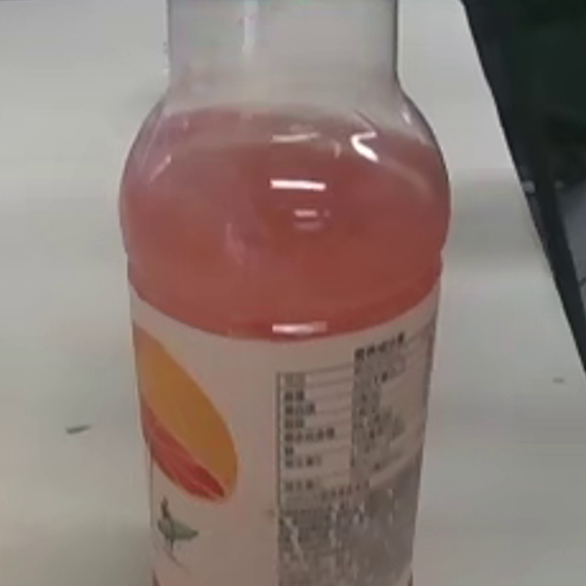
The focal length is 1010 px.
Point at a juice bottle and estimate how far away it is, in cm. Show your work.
Pixel: (286, 184)
Endpoints: (123, 221), (447, 221)
Apparent size = 447 − 123 = 324 px
True size ≈ 6.1 cm
Depth = focal length × true size / apparent size = 1010 × 6.1 / 324 = 19.0 cm
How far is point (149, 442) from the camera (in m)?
0.216
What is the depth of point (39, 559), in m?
0.277
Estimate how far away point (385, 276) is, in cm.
18.1
